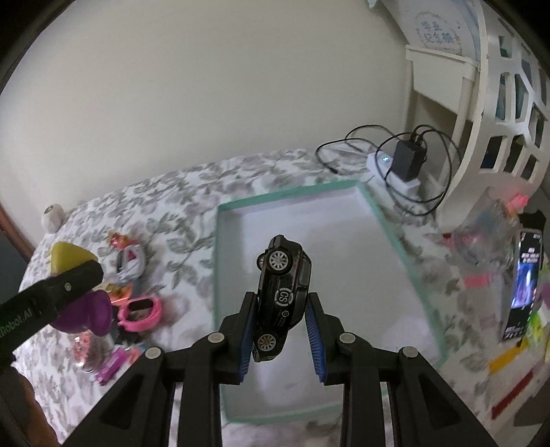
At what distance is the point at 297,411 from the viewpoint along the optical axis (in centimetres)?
15.9

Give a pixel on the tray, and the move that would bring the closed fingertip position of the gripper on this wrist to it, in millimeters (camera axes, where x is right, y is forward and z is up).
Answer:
(220, 275), offset (-78, 140, -7)

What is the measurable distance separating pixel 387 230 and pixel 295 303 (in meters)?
0.206

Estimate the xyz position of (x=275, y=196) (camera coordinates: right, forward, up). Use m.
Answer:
(-0.005, 0.317, 0.070)

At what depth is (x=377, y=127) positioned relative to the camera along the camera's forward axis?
441 mm

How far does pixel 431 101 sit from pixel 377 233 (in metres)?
0.457

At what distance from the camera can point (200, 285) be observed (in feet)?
0.867

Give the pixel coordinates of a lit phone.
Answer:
(525,282)

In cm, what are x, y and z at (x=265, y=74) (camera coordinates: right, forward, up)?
(-2.8, 34.8, 35.8)

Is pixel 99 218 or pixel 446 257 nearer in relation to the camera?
pixel 446 257

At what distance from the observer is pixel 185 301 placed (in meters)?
0.252

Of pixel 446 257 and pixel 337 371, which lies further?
pixel 446 257

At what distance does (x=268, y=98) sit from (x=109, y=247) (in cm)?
47.0

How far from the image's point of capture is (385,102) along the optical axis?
0.387 metres

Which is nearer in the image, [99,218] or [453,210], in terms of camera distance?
[453,210]

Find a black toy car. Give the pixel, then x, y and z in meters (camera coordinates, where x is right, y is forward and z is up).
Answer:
(282, 296), at (0.002, 0.104, -0.027)

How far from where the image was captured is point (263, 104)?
1.316 ft

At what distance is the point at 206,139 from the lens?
45.0 centimetres

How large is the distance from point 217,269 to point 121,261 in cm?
15.4

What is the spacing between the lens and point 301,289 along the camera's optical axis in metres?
0.107
